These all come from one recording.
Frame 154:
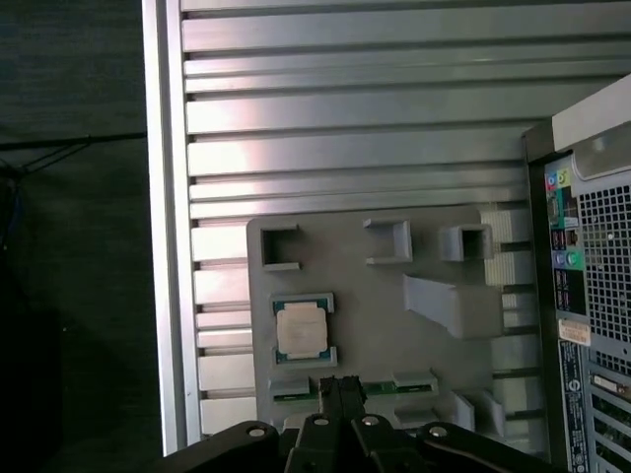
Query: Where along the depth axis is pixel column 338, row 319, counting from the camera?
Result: around 35.7 centimeters
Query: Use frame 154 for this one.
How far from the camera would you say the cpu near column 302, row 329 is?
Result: around 34.1 centimeters
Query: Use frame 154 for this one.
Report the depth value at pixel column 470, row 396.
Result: around 35.1 centimeters
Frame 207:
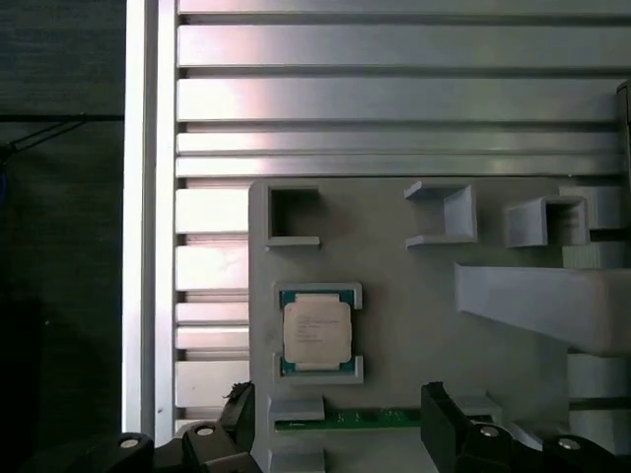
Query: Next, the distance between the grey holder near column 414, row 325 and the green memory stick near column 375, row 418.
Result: around 6.5 centimeters
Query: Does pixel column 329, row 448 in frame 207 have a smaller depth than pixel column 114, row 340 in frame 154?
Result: yep
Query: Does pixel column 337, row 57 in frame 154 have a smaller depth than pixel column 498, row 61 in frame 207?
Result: nope
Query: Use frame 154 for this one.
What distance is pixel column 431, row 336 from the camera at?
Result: around 35.9 centimeters
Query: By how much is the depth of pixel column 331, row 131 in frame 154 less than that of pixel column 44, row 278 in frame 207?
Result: 71.5 centimeters
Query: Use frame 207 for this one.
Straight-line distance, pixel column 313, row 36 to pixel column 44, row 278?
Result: around 113.2 centimeters
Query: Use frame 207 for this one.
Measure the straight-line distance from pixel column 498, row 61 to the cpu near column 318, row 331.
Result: around 23.3 centimeters
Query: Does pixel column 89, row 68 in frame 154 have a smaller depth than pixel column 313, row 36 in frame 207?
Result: nope
